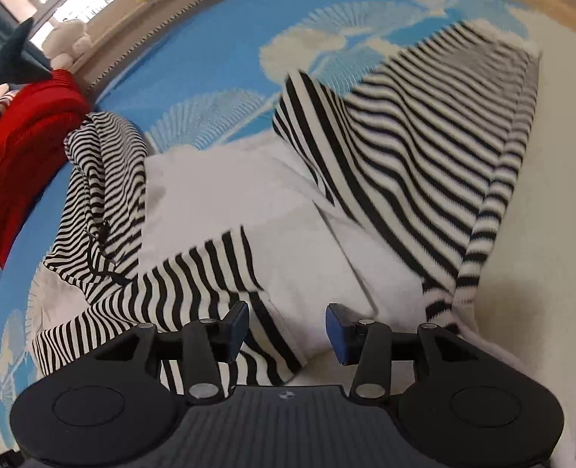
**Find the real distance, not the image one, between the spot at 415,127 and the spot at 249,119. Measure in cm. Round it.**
18 cm

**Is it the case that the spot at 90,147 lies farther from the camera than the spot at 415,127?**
Yes

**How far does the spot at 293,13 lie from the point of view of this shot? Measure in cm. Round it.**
42 cm

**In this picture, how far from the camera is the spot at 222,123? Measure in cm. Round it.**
32 cm

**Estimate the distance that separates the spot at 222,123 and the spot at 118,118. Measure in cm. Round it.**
27 cm

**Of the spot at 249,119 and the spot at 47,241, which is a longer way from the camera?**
The spot at 47,241

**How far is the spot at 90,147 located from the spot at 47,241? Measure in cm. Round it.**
24 cm

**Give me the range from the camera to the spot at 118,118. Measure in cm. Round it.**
42 cm

